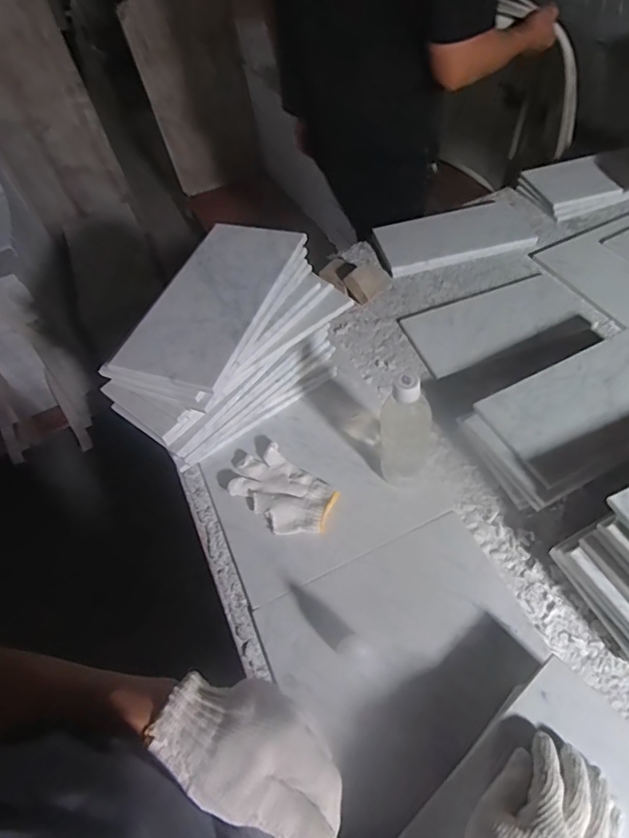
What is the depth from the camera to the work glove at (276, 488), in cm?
68.9
